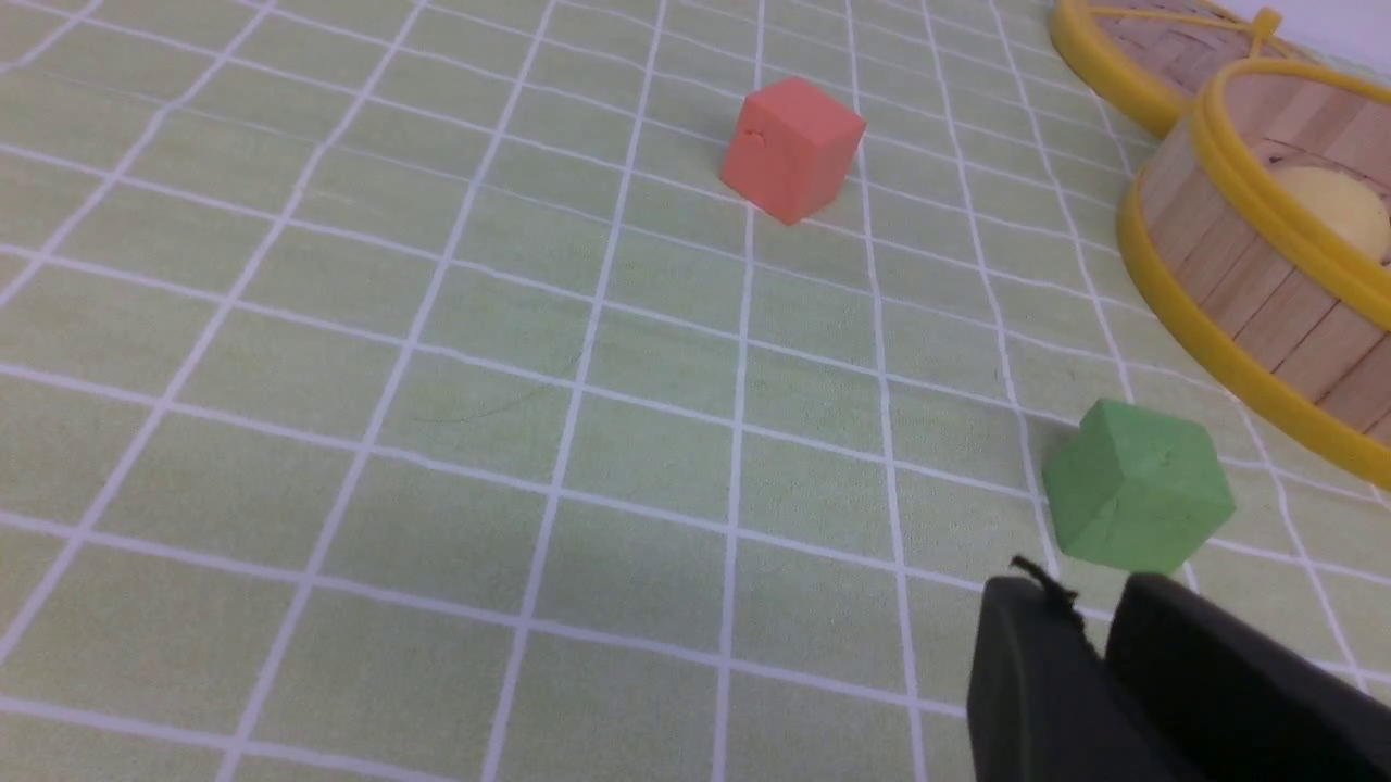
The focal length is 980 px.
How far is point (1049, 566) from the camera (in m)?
0.288
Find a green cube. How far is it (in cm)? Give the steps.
Location: (1136, 483)
Opposite edges: (1116, 569), (1159, 412)
Apparent span = √((1159 − 1116)² + (569 − 412)²) = 163 px
True span ≈ 4.8 cm
Depth = focal length × true span ÷ apparent span = 980 × 4.8 ÷ 163 = 28.9 cm
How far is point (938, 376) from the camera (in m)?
0.334
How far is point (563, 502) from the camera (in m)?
0.254
